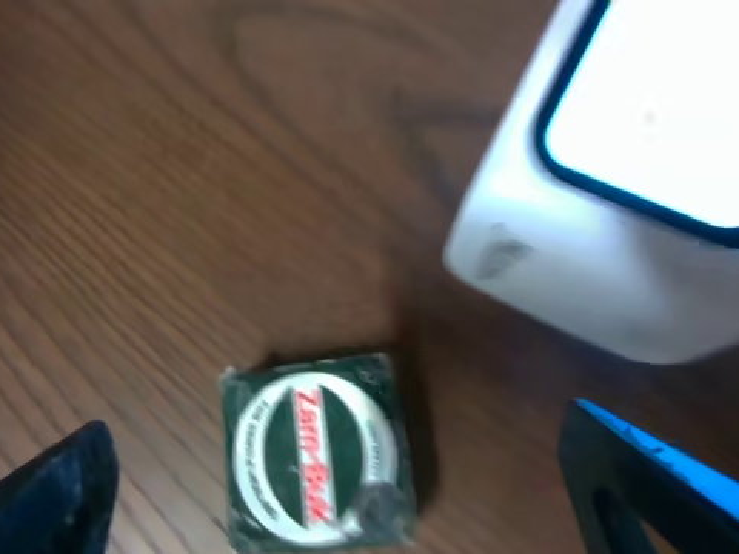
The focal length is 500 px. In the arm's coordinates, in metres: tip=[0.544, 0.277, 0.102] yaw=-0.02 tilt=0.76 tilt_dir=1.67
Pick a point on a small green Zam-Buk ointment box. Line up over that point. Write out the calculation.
Small green Zam-Buk ointment box: at (321, 493)
Going straight down, the gripper lands at: (352, 452)
Offset right in the picture ≈ -0.011 m
Offset up in the picture ≈ -0.013 m
Picture right, in the arm's axes = (cos(yaw), sin(yaw)) = (cos(-0.02), sin(-0.02)) = (1.000, -0.020)
Picture up, in the arm's axes = (-sin(yaw), cos(yaw)) = (0.020, 1.000)
Move = offset right × picture right + offset up × picture up = -0.011 × (1.000, -0.020) + (-0.013) × (0.020, 1.000) = (-0.011, -0.013) m
Target = tip + move = (0.544, 0.277) + (-0.011, -0.013) = (0.533, 0.264) m
Length of the move = √((-0.011)² + (-0.013)²) = 0.017 m
Lined up to begin with (within 0.02 m)? 0.017 < 0.02, so yes
